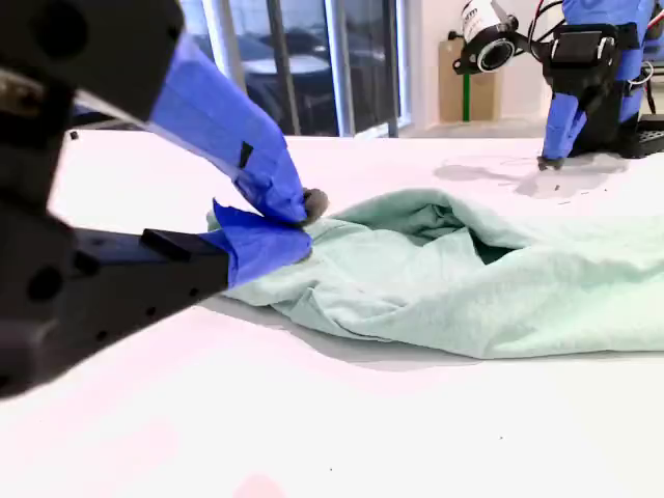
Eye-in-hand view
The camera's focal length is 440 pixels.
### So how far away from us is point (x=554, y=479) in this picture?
Approx. 11.8 cm.

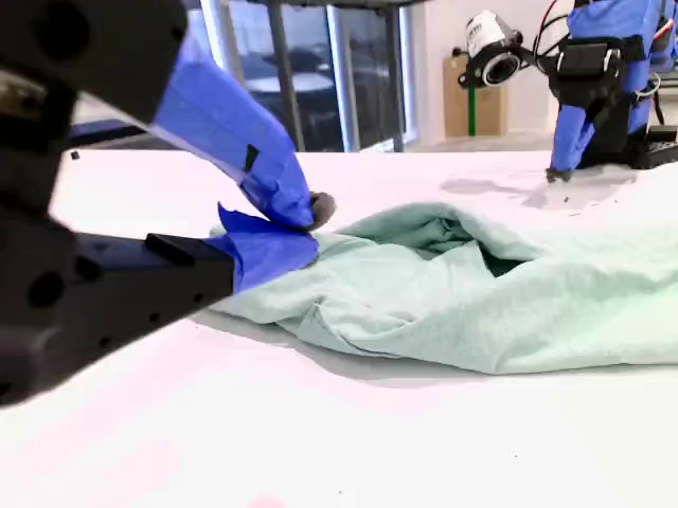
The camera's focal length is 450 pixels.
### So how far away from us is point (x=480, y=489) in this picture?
Approx. 12.1 cm.

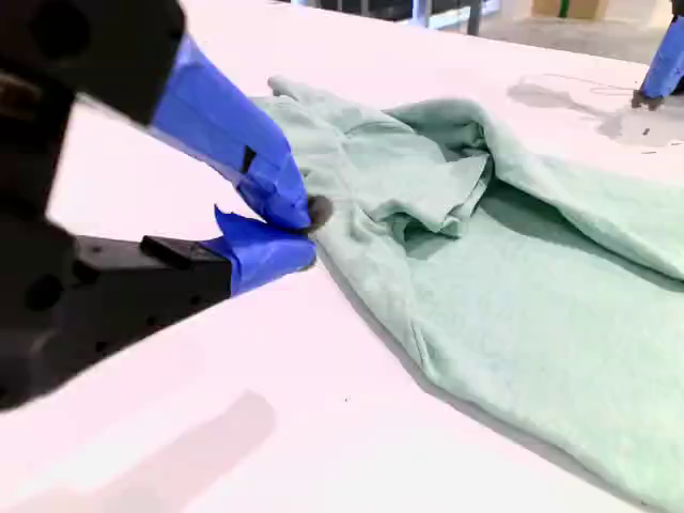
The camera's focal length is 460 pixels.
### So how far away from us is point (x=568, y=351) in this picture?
Approx. 15.1 cm.

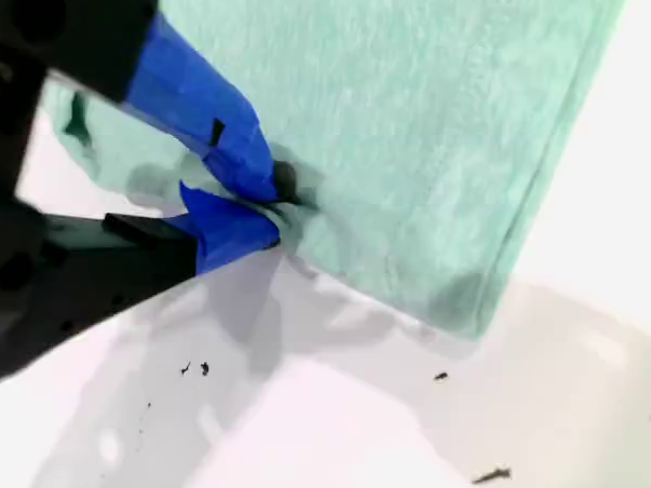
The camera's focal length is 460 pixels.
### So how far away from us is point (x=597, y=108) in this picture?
Approx. 10.0 cm.

